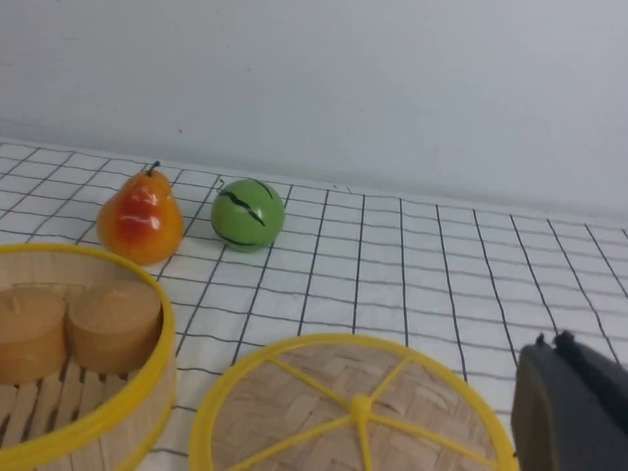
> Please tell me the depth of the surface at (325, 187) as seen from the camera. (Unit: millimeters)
Around 802 millimeters.
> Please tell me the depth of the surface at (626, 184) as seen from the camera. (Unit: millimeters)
Around 775 millimeters.
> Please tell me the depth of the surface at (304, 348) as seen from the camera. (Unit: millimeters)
Around 485 millimeters.
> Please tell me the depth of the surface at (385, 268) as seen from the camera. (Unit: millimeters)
Around 636 millimeters.
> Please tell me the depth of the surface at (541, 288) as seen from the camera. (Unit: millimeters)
Around 624 millimeters.
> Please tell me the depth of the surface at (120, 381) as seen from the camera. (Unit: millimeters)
Around 426 millimeters.
